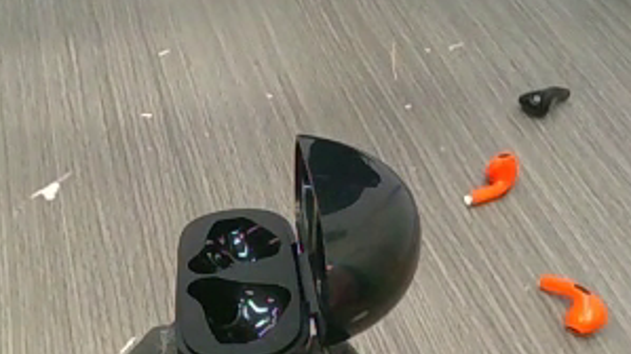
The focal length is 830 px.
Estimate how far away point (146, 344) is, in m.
0.136
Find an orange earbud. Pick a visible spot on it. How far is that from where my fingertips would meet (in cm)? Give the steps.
Where the fingertips would meet: at (246, 349), depth ≈ 14.9 cm
Orange earbud: at (587, 315), depth ≈ 32.9 cm
Ahead = object depth - fingertip depth = 32.9 - 14.9 = 18.0 cm
Right of the fingertips ≈ 13.3 cm
Down from the fingertips ≈ 0.8 cm
Distance = √(ahead² + right² + down²) = √(18.0² + 13.3² + 0.8²) = 22.4 cm
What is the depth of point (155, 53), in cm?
46.1
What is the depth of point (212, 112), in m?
0.426
